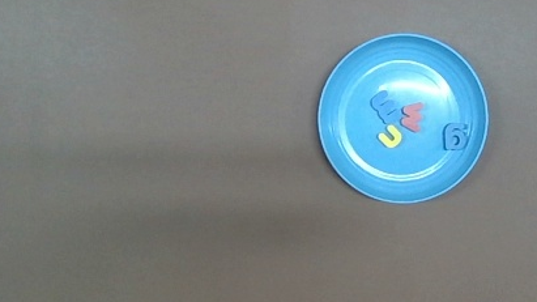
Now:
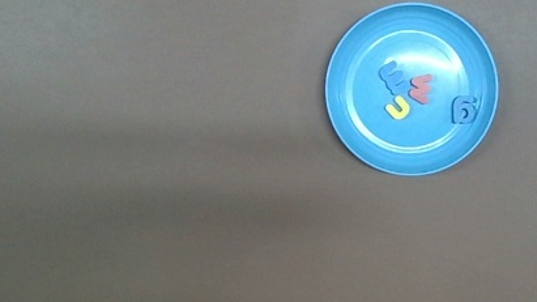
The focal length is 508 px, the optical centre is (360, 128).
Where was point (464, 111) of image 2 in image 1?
[455, 138]
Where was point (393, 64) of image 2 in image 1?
[385, 94]
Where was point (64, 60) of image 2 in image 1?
[62, 97]
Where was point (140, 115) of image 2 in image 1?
[137, 149]
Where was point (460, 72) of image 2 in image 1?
[450, 100]
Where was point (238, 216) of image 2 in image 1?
[235, 247]
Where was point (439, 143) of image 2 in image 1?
[432, 170]
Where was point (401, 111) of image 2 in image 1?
[394, 140]
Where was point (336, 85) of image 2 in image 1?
[329, 116]
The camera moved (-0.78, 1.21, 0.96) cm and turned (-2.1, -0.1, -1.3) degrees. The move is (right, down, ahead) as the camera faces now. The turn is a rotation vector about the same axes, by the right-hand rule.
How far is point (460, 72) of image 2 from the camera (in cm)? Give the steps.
Match in image 1: (450, 100)
Lens distortion: small
Corrected for the turn = (450, 100) rotated by (2.1, 0.1, 1.3) degrees = (452, 83)
Parallax in y = 83 - 72 = 11 px
Pixels from centre = 83 - 128 = -45 px
Depth = (focal length * move down - pixels from centre * move ahead) / parallax = (508 * 1.21 - (-45) * 0.96) / 11 = (614.68 - (-43.2)) / 11 = 657.88 / 11 = 59.8 cm
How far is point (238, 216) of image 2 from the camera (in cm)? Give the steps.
Match in image 1: (235, 247)
Lens distortion: small
Corrected for the turn = (235, 247) rotated by (2.1, 0.1, 1.3) degrees = (234, 225)
Parallax in y = 225 - 216 = 9 px, too small to triangulate
Depth: about 61.6 cm
